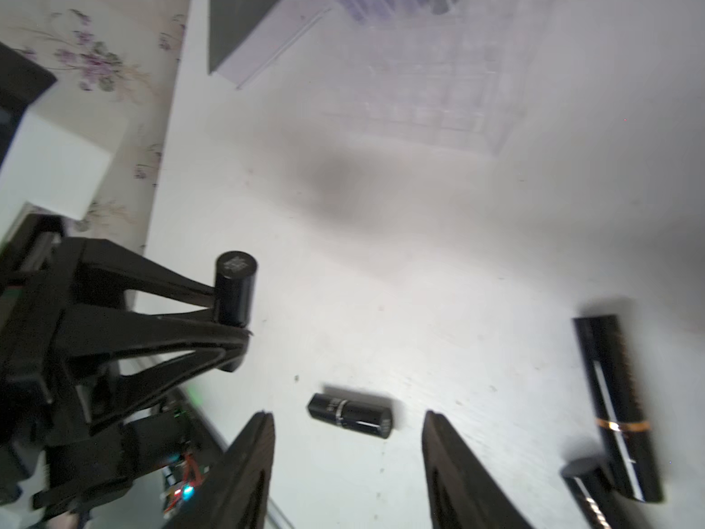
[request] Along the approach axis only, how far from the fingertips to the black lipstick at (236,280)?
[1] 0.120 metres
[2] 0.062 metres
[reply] [2] 0.062 metres
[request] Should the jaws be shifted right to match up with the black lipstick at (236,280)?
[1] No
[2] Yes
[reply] [1] No
